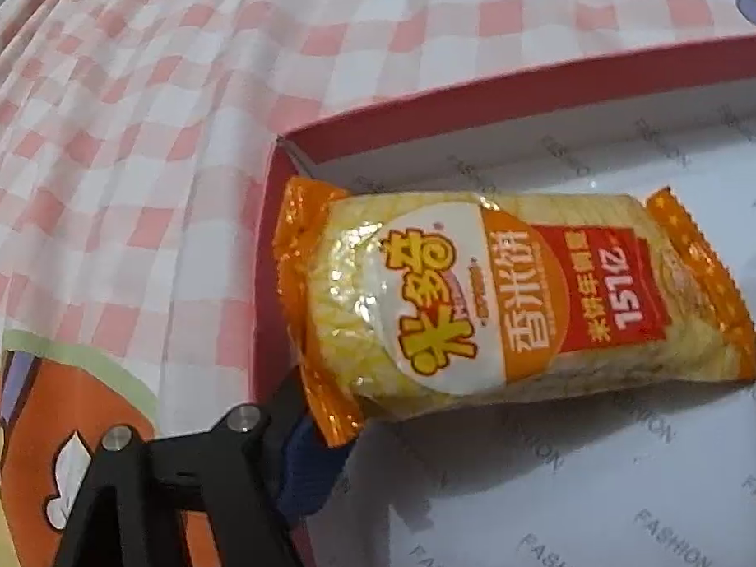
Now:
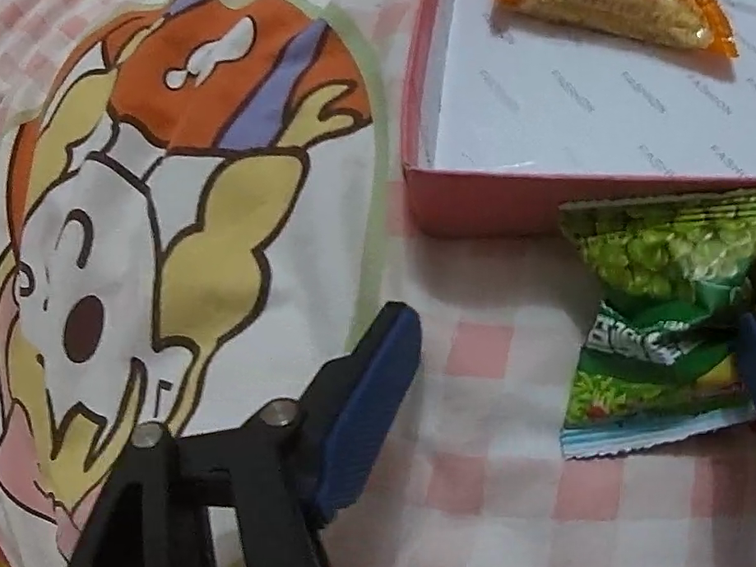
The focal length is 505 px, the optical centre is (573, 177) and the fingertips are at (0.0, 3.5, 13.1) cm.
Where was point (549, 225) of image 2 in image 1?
out of view
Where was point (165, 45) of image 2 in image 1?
[21, 473]
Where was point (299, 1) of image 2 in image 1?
[121, 381]
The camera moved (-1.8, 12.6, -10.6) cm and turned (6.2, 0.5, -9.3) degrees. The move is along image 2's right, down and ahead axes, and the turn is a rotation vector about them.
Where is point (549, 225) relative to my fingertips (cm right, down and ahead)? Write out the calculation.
Match in image 1: out of view, so can't triangulate
Depth: about 14.1 cm
Right of the camera = (x - centre x) * depth / focal length = (549 - 573) * 14.1 / 505 = -0.7 cm
Down from the camera = (y - centre y) * depth / focal length = (225 - 177) * 14.1 / 505 = 1.3 cm
From the fingertips = (right, down, depth) - fingertips = (-0.7, 1.3, 14.1) - (0.0, 3.5, 13.1) = (-0.7, -2.2, 1.0) cm
Between the fingers? no
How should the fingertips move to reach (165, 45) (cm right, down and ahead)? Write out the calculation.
Match in image 1: (21, 473)
Lens distortion: too large to triangulate
Depth: about 15.8 cm
Right of the camera: about -17.5 cm
Down from the camera: about -5.6 cm
From the fingertips = (right, down, depth) - fingertips = (-17.5, -5.6, 15.8) - (0.0, 3.5, 13.1) = (-17.5, -9.1, 2.7) cm
Between the fingers? no
